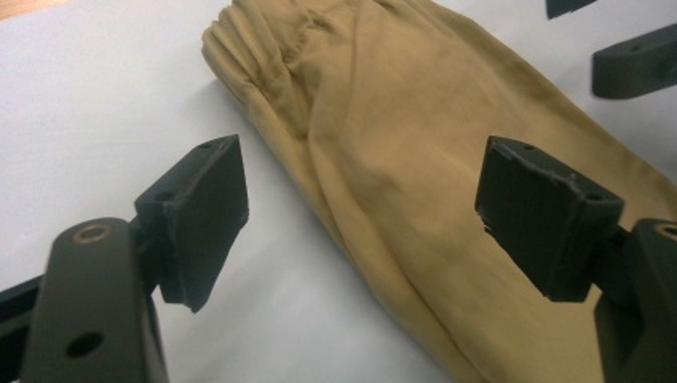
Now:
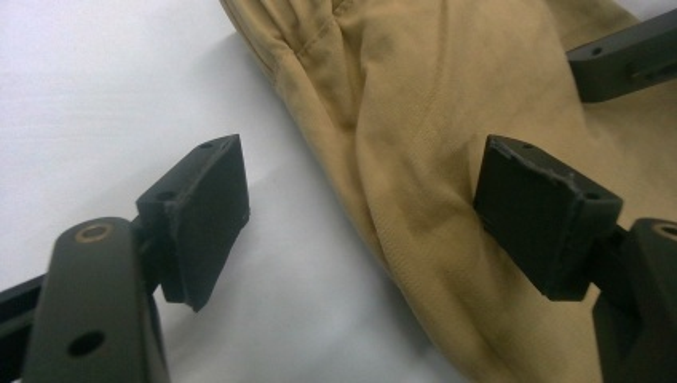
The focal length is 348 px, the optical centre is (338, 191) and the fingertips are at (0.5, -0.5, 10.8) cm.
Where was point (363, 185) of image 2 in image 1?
[316, 174]
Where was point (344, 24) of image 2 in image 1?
[291, 68]
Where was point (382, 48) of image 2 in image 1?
[316, 79]
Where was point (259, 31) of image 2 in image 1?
[233, 77]
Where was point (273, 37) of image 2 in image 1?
[244, 80]
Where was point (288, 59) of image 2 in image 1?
[255, 95]
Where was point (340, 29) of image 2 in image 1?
[289, 71]
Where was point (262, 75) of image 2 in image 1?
[238, 109]
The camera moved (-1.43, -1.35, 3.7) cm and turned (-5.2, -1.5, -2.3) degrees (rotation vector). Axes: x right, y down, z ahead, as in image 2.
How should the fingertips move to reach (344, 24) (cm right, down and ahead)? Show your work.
In image 1: (291, 68)
Lens distortion: small
With the camera's turn undone = (291, 68) rotated by (5.2, 1.5, 2.3) degrees = (304, 30)
Disparity in x = 304 - 344 = -40 px
Pixels from centre = 304 - 338 = -34 px
Depth = (focal length * move right - pixels from centre * move ahead) / disparity = (348 * (-1.43) - (-34) * 3.7) / (-40) = (-497.64 - (-125.8)) / (-40) = -371.84 / (-40) = 9.3 cm
Right of the camera = (x - centre x) * depth / focal length = (344 - 338) * 9.3 / 348 = 0.2 cm
Down from the camera = (y - centre y) * depth / focal length = (24 - 191) * 9.3 / 348 = -4.5 cm
From the fingertips = (right, down, depth) - fingertips = (0.2, -4.5, 9.3) - (0.5, -0.5, 10.8) = (-0.3, -4.0, -1.5) cm
Between the fingers? no
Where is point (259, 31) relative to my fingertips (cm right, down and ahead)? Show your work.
In image 1: (233, 77)
Lens distortion: small, but the parallax is too slight for a reliable depth
Estimated depth ~ 10.1 cm
Right of the camera = (x - centre x) * depth / focal length = (259 - 338) * 10.1 / 348 = -2.3 cm
Down from the camera = (y - centre y) * depth / focal length = (31 - 191) * 10.1 / 348 = -4.6 cm
From the fingertips = (right, down, depth) - fingertips = (-2.3, -4.6, 10.1) - (0.5, -0.5, 10.8) = (-2.8, -4.1, -0.7) cm
Between the fingers? no
